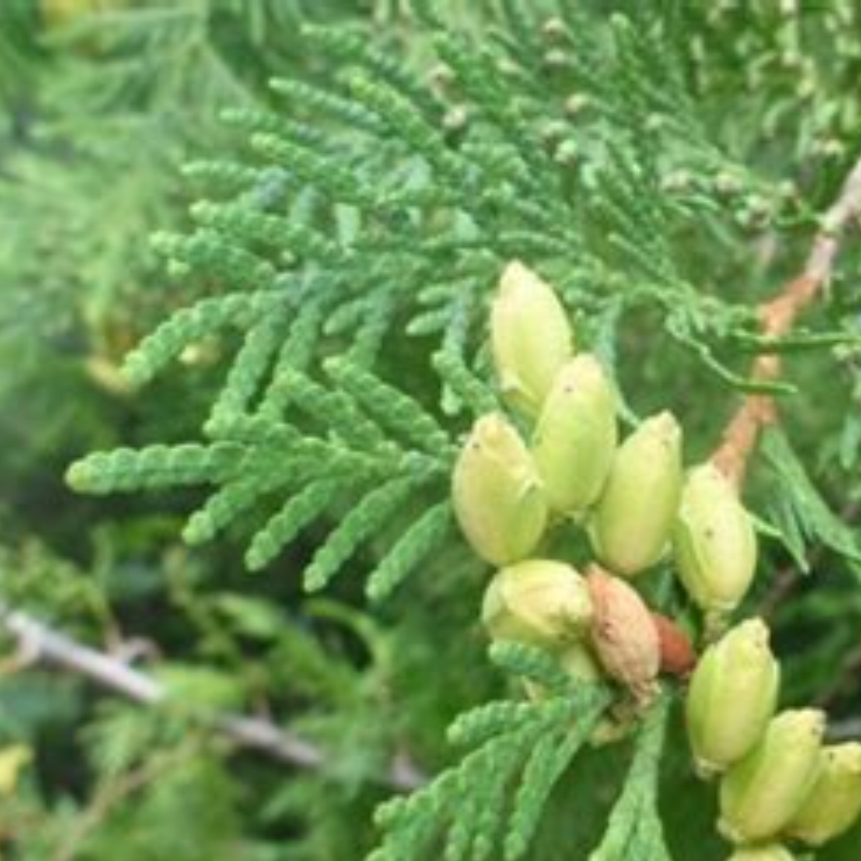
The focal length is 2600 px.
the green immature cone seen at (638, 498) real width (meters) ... 0.005
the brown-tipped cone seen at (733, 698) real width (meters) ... 0.006
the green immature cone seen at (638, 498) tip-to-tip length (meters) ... 0.010
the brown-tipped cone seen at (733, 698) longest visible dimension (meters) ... 0.010
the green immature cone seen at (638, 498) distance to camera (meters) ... 0.164
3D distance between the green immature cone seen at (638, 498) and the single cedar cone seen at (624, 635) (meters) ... 0.009
